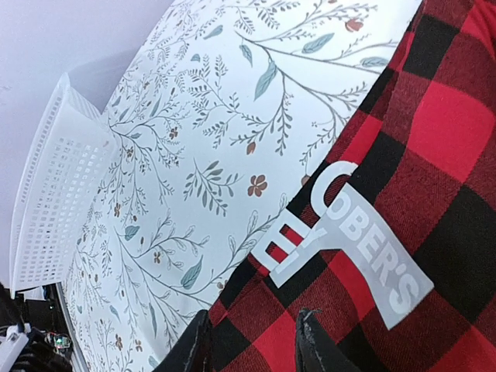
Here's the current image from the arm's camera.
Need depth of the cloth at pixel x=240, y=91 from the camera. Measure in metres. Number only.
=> 0.225
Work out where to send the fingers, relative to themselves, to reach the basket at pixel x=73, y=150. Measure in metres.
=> left by 0.220, up by 0.007, forward by 0.209
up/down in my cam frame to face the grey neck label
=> up
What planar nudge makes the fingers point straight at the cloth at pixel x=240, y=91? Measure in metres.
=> left by 0.008, up by 0.067
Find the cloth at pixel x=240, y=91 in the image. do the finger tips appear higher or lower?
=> lower
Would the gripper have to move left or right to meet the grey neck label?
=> right
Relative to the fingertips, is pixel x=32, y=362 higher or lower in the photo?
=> lower
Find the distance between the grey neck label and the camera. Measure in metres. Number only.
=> 0.126
